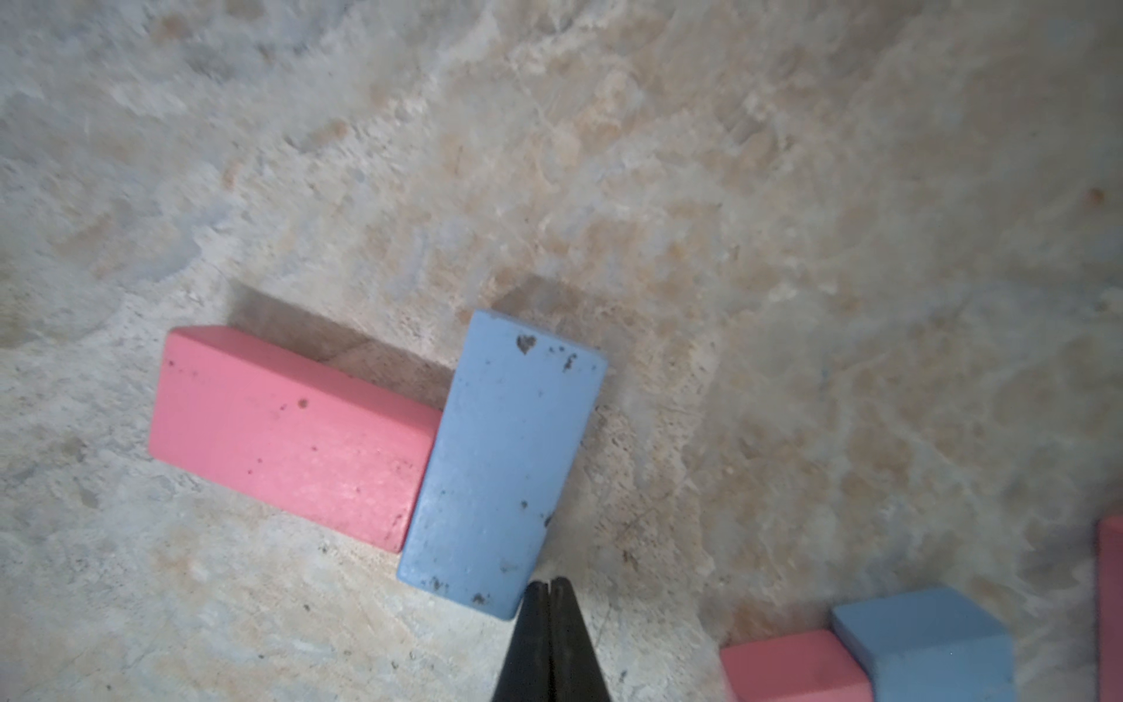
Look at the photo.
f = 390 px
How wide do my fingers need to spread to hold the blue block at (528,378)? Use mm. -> Around 28 mm
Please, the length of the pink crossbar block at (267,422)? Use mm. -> Around 60 mm
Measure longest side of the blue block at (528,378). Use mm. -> Around 60 mm
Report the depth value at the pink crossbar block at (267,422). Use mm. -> Around 85 mm
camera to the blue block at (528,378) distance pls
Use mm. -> Around 80 mm
